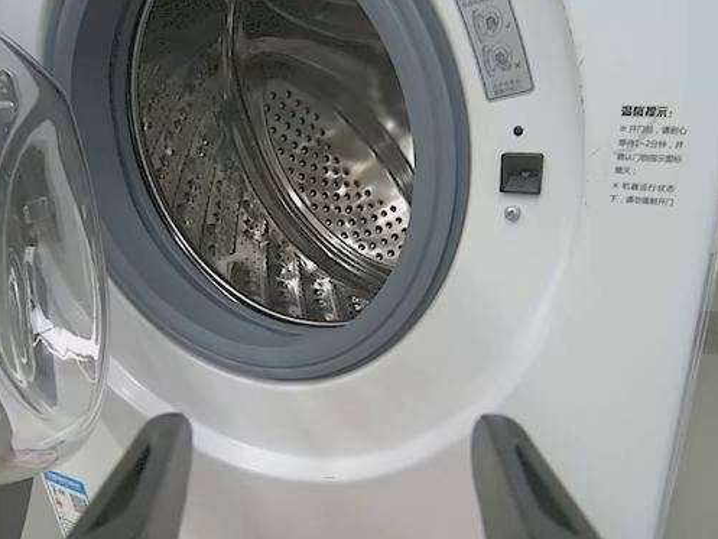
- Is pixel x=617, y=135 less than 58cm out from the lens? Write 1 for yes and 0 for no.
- 1
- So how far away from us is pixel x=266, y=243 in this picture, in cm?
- 72.9cm
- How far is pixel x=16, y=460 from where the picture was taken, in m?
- 0.327m
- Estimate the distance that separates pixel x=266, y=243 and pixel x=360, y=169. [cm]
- 12.1cm
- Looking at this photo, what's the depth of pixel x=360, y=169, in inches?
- 28.5in
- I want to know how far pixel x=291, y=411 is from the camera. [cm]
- 52.0cm
